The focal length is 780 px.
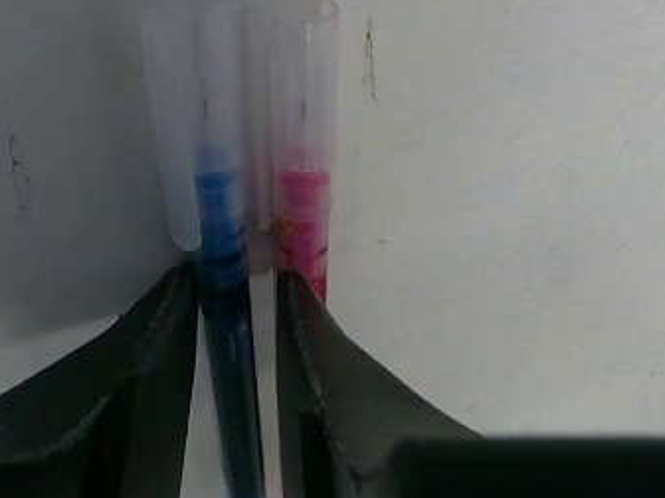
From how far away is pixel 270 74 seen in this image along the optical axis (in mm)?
131

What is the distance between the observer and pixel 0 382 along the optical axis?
0.470 ft

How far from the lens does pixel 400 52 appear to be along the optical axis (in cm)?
14.2

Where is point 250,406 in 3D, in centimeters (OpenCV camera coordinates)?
(-1.8, 3.3, 16.8)

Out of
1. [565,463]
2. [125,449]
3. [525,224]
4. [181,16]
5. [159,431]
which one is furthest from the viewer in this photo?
[525,224]

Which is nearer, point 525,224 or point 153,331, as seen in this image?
point 153,331

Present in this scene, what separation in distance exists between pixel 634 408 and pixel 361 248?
160 mm

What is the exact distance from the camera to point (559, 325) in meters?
0.23

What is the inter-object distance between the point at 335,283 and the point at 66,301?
2.30 inches

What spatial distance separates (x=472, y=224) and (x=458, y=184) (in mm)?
14

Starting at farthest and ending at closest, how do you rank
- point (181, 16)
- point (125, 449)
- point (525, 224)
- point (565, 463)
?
point (525, 224), point (181, 16), point (125, 449), point (565, 463)

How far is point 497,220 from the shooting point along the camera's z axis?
0.606 ft

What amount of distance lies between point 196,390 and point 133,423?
9.3 centimetres

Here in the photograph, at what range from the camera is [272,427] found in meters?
0.19

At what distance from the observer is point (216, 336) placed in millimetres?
152

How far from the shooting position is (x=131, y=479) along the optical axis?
2.70 inches

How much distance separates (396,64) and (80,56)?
0.06m

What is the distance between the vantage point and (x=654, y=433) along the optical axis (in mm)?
303

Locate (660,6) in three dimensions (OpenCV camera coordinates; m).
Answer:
(0.070, -0.052, 0.168)

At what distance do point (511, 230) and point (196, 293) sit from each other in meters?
0.08

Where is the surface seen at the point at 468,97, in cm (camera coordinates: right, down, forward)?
(2.7, -3.1, 15.7)

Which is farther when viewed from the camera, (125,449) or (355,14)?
(355,14)
